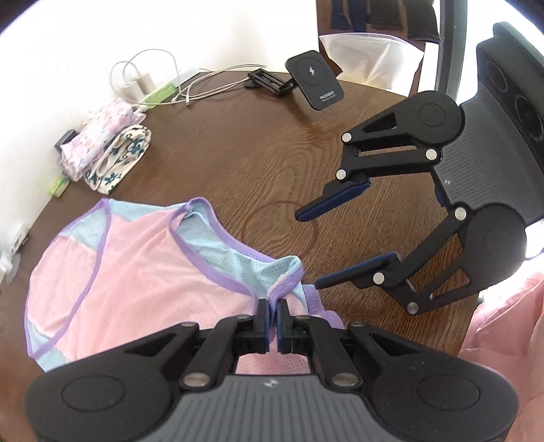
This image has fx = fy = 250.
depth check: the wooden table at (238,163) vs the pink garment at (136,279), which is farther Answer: The wooden table, it's more distant.
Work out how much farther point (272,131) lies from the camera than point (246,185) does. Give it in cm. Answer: Roughly 4.7 cm farther from the camera.
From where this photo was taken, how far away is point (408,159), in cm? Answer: Roughly 13.1 cm.
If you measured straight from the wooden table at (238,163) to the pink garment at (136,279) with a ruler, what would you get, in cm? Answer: approx 19.2 cm
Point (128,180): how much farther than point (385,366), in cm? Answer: Approximately 30.9 cm.
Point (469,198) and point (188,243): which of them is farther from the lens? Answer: Point (188,243) sits farther back.
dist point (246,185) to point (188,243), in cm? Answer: The distance is about 9.7 cm.
